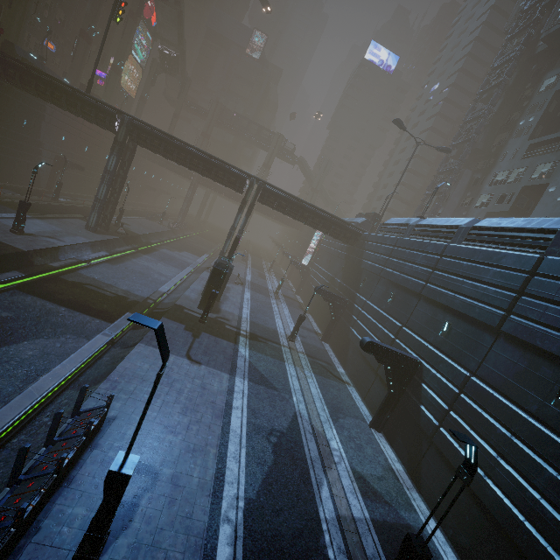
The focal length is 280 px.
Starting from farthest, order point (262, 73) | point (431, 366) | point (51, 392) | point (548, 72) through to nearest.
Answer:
point (262, 73) → point (548, 72) → point (431, 366) → point (51, 392)

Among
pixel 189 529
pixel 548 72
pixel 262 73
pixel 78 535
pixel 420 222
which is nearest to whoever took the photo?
pixel 78 535

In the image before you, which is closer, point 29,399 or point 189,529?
point 189,529

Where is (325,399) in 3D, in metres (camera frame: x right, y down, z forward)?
(2.86, 7.44, 17.45)

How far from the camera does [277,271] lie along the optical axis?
202ft

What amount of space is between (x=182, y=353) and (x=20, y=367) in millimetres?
6523

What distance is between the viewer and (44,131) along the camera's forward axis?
3481 centimetres

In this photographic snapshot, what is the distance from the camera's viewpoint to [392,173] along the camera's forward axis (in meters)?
68.2

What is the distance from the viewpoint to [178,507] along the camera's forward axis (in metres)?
7.92

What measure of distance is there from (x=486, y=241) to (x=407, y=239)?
269 inches

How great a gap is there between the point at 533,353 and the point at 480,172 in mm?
37371

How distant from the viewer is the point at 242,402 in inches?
537

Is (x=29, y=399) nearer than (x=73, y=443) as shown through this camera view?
No

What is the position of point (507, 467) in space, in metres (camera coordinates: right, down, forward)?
(8.20, 6.76, 10.08)

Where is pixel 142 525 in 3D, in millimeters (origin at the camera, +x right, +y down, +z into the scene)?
(-3528, 6283, 7168)

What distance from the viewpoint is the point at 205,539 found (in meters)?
7.48

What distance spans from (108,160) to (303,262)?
33740mm

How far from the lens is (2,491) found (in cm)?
682

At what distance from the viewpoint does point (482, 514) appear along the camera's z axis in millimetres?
10383

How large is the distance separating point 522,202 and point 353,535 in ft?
125

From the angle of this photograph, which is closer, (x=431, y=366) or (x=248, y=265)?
(x=431, y=366)

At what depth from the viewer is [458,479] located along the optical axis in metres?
11.6

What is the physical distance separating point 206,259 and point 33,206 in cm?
2207
